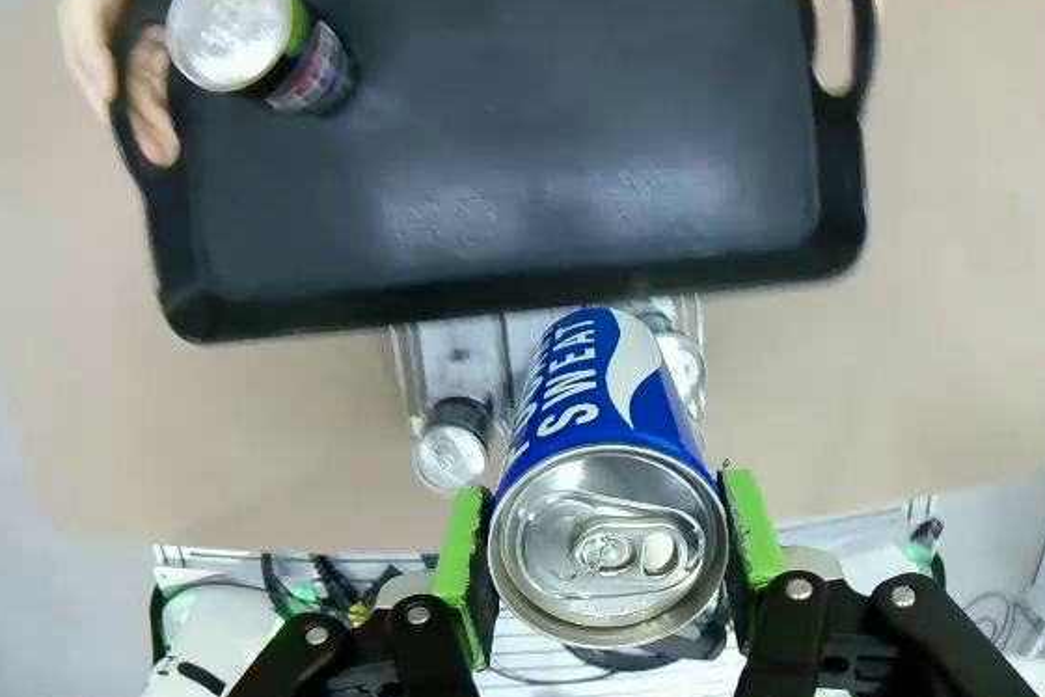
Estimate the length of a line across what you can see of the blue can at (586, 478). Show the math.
Real span ≈ 4.3 cm
Endpoints: (502, 478), (712, 478)
Span in the image = 712 - 502 = 210 px
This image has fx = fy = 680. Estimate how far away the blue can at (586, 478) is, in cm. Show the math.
Distance = focal length · real span / span in the image = 680 · 4.3 / 210 = 13.9 cm
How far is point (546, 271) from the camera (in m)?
0.360
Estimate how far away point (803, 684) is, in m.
0.082
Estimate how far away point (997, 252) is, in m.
0.567
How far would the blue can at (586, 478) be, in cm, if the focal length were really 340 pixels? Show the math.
Distance = focal length · real span / span in the image = 340 · 4.3 / 210 = 7.0 cm
